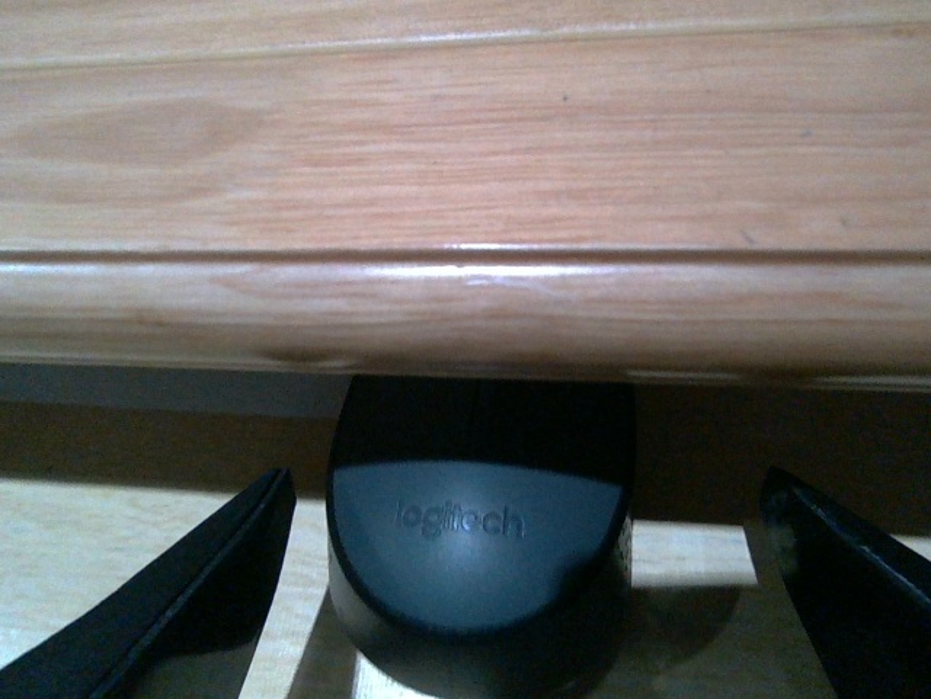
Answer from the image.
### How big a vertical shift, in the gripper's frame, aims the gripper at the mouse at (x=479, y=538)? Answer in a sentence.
Shift 3 millimetres down to line up.

